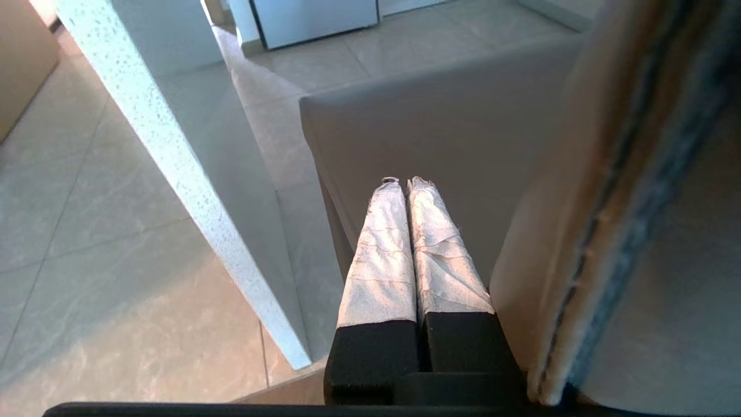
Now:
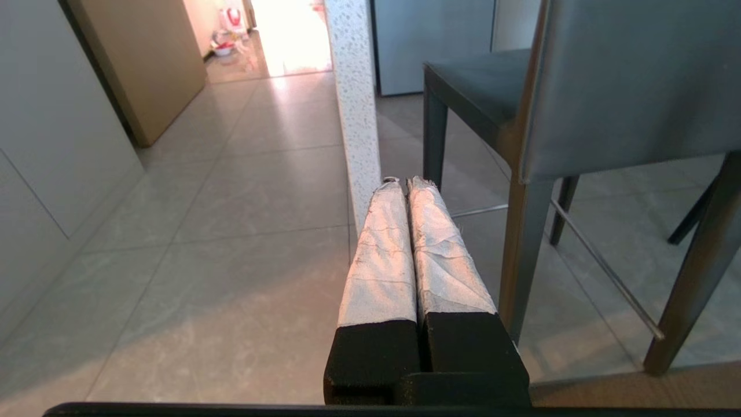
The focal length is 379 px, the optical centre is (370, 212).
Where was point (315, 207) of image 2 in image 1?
hidden
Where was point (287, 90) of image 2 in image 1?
hidden
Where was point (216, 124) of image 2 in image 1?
[80, 108]
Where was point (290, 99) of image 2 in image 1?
hidden
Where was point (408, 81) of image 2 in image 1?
[293, 33]
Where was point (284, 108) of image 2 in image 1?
hidden
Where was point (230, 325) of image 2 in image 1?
[128, 336]
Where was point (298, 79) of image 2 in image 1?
hidden
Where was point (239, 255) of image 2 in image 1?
[128, 257]
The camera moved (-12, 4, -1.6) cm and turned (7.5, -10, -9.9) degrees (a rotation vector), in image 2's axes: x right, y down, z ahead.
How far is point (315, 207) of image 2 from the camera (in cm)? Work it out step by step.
Match in image 1: hidden, so can't triangulate
Depth by eye ≈ 141.3 cm
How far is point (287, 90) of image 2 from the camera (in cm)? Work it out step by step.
Match in image 1: hidden, so can't triangulate
Depth by eye ≈ 250.2 cm
